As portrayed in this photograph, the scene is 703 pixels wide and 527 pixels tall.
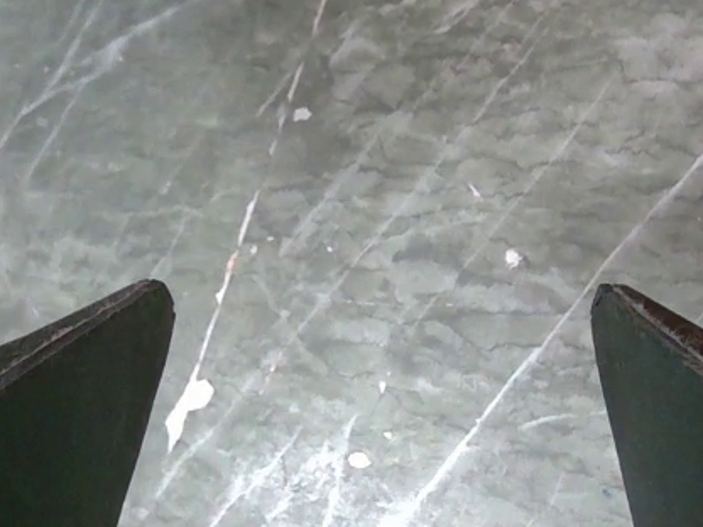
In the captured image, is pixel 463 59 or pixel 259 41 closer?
pixel 463 59

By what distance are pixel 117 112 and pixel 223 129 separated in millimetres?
67

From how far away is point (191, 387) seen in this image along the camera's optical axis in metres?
0.321

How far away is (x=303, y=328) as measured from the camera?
0.299 m

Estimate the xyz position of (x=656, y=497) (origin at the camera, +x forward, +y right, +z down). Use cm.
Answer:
(11.2, 4.7, 3.6)

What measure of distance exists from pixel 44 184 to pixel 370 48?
18.7cm

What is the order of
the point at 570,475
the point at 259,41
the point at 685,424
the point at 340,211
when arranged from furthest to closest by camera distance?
the point at 259,41 → the point at 340,211 → the point at 570,475 → the point at 685,424

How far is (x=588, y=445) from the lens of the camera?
0.793 ft

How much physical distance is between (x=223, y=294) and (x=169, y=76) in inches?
4.37

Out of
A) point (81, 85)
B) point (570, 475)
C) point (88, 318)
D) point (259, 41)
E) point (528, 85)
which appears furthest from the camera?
point (81, 85)

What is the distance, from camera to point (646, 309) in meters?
0.122

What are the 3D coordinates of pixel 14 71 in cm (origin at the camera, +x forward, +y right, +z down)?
(40.3, -18.1, -10.4)

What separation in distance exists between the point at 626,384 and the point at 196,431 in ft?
0.742

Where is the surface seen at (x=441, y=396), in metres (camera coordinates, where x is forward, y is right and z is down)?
(0.268, 0.033, 0.048)

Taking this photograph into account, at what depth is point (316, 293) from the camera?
298mm

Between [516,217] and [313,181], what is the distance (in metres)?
0.088

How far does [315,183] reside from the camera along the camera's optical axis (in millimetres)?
304

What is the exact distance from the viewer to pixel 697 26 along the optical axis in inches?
9.42

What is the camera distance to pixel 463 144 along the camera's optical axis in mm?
275

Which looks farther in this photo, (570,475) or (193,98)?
(193,98)

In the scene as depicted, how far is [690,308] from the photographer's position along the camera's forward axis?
23.1 centimetres

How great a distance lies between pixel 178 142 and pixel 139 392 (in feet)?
0.726
